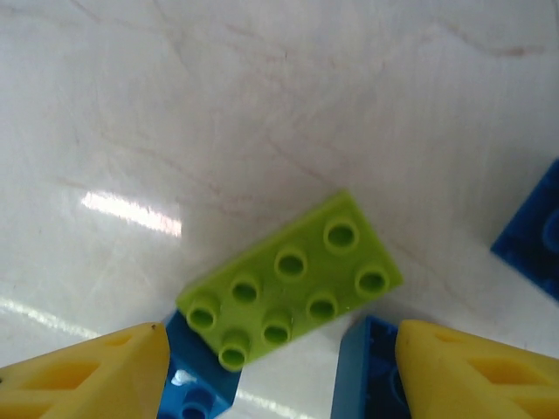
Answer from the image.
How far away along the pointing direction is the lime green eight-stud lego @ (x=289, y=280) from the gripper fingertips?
1.0 centimeters.
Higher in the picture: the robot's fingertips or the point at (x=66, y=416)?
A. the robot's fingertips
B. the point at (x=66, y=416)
A
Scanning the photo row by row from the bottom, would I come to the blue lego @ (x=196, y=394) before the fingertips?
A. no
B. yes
B
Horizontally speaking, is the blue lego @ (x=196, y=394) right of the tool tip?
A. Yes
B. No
B
